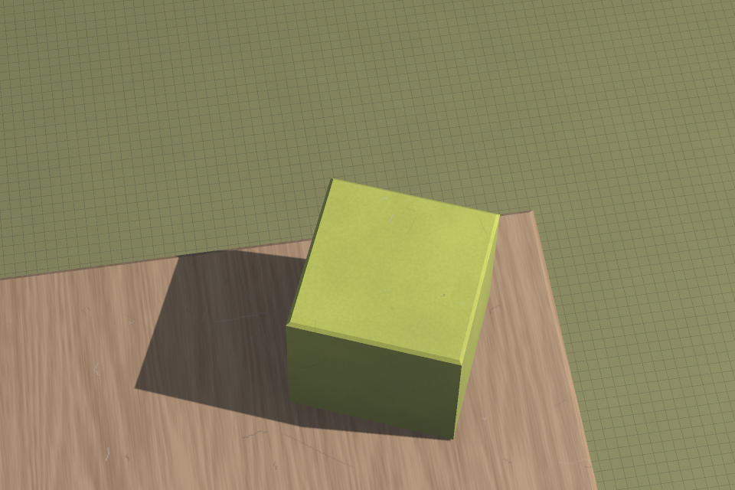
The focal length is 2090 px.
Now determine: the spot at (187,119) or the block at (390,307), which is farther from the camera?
spot at (187,119)
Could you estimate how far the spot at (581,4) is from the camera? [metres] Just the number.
1.75
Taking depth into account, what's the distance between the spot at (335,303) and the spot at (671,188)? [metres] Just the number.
1.08
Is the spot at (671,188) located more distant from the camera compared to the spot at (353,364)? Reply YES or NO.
YES.
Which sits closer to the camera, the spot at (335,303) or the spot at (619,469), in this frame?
spot at (335,303)
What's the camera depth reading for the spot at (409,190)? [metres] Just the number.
1.66
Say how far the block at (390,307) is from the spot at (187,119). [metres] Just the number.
1.10
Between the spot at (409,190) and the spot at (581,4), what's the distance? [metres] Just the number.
0.24
